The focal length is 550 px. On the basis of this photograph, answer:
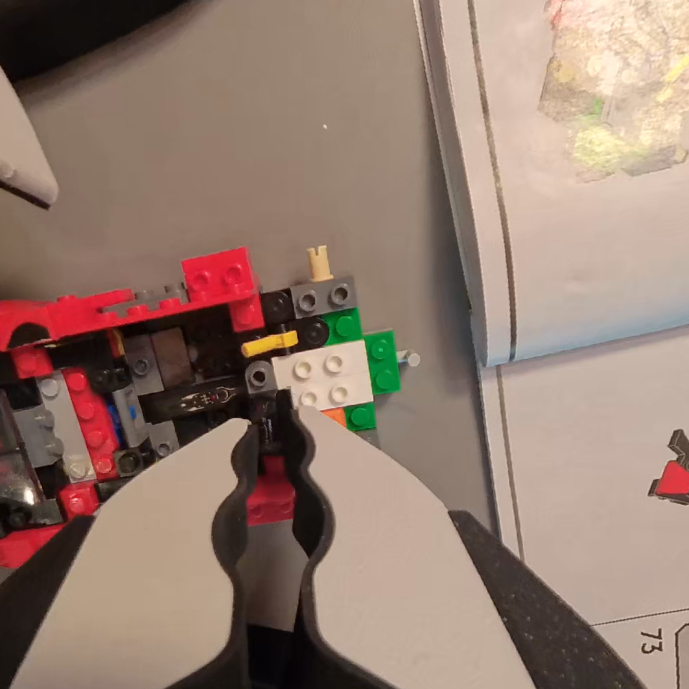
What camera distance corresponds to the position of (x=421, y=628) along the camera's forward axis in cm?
6.9

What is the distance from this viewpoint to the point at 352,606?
0.07m

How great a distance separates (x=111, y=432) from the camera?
14.6cm

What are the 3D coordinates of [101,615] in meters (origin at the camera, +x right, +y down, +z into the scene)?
(-0.033, 0.037, 0.067)

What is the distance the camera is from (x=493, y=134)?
146mm

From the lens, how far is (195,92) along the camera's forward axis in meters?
0.15

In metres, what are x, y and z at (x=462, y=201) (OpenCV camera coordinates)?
(0.027, -0.032, 0.149)

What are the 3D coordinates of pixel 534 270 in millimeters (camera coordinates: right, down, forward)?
(44, -15, 144)

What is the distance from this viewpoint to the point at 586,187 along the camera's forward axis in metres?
0.14

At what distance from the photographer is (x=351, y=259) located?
0.515 feet

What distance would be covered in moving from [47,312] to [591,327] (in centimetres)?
13.2

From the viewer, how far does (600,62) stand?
0.15m

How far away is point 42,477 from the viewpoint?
0.14 metres
